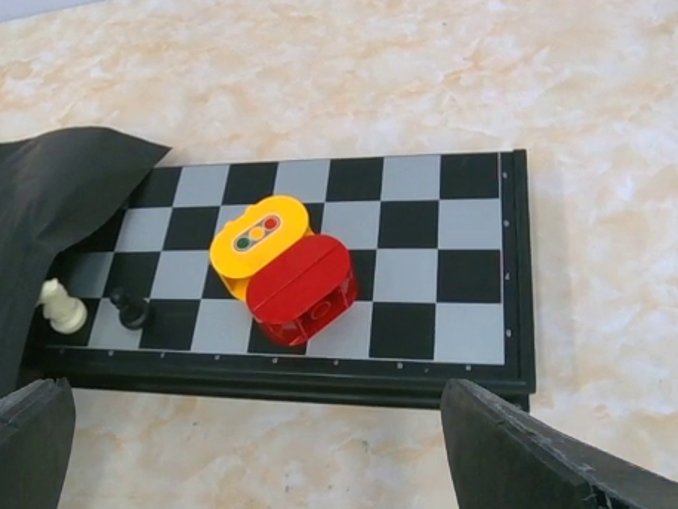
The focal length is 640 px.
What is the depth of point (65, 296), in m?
0.400
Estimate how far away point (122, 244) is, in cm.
43.9
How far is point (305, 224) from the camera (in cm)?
37.1
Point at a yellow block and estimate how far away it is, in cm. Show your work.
Pixel: (256, 236)
Edge pixels: (220, 276), (296, 201)
Span in pixels = √((296 - 220)² + (276 - 201)²) = 107 px
True span ≈ 6.3 cm
Depth = focal length × true span / span in pixels = 640 × 6.3 / 107 = 37.7 cm
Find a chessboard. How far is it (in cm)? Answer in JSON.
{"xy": [427, 213], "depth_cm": 39.2}
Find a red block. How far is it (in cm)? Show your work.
Pixel: (301, 292)
Edge pixels: (260, 324), (349, 253)
Span in pixels = √((349 - 260)² + (324 - 253)²) = 114 px
True span ≈ 6.3 cm
Depth = focal length × true span / span in pixels = 640 × 6.3 / 114 = 35.4 cm
